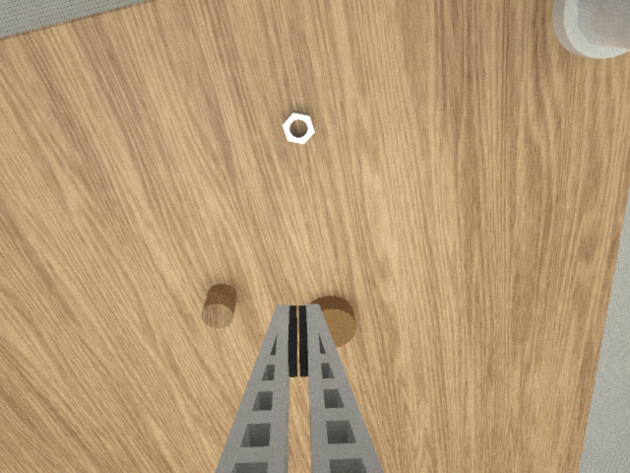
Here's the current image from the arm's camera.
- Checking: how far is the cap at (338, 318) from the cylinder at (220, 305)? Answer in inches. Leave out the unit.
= 5.3
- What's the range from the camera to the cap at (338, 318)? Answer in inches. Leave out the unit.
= 18.4
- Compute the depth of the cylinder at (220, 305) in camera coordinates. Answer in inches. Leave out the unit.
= 17.1
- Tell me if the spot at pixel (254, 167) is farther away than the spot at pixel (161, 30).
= yes
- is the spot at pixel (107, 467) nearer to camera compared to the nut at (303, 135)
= no
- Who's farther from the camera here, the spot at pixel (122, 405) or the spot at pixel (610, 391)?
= spot at pixel (610, 391)
